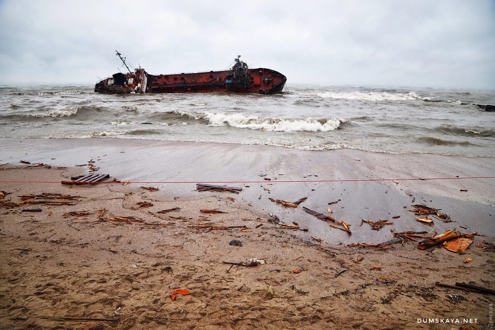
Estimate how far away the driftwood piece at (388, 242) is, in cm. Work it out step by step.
Opposite edges: (379, 245), (401, 238)
Physical size ≈ 31.4 cm
Size in pixels = √((401 − 379)² + (245 − 238)²) = 23 px
Focal length ≈ 230 px
Distance from the camera = focal length × physical size / size in pixels = 230 × 31.4 / 23 = 314.0 cm
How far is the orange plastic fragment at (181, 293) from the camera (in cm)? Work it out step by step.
Opposite edges: (170, 296), (188, 289)
Physical size ≈ 17.5 cm
Size in pixels = √((188 − 170)² + (296 − 289)²) = 19 px
Distance from the camera = focal length × physical size / size in pixels = 230 × 17.5 / 19 = 211.8 cm
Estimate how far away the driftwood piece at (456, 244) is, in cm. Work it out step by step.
Opposite edges: (442, 243), (472, 241)
Physical size ≈ 39.3 cm
Size in pixels = √((472 − 442)² + (243 − 241)²) = 30 px
Distance from the camera = focal length × physical size / size in pixels = 230 × 39.3 / 30 = 301.3 cm
